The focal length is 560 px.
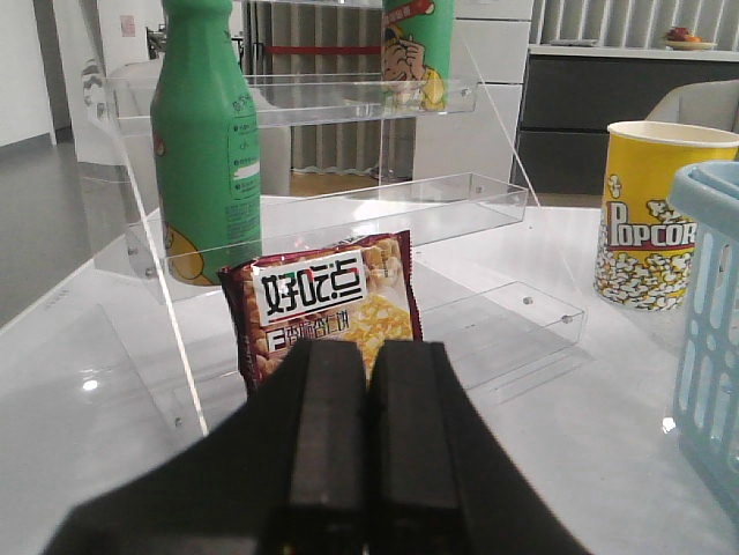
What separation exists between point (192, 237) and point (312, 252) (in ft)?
0.254

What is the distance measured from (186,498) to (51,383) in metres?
0.446

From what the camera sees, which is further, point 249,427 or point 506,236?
point 506,236

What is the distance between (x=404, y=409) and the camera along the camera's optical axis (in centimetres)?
8.8

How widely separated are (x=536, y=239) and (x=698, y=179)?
0.449 meters

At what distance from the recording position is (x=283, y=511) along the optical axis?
6.9cm

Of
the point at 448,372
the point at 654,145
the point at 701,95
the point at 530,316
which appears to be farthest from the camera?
the point at 701,95

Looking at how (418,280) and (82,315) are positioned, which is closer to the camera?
(82,315)

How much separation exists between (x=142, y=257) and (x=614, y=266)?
45.7 cm

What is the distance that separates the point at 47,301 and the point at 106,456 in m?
0.259

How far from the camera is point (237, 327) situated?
0.350 meters

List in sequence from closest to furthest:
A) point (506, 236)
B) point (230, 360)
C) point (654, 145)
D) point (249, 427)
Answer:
point (249, 427), point (230, 360), point (654, 145), point (506, 236)

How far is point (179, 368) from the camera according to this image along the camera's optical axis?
1.532ft

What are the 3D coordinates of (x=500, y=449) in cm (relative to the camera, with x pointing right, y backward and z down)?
(1.9, -8.4, 2.9)

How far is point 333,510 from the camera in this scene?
7.1 cm

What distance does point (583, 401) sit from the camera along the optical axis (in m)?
0.442

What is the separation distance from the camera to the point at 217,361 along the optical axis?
47.8 centimetres

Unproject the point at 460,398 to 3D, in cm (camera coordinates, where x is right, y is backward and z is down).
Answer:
(1.5, -9.5, 2.4)

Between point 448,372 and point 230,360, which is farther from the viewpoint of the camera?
point 230,360

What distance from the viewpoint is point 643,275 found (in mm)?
572

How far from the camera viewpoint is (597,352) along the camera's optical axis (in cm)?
51.3

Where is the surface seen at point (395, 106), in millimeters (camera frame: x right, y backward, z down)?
(22, -510, -130)

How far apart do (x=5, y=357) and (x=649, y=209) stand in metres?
0.586
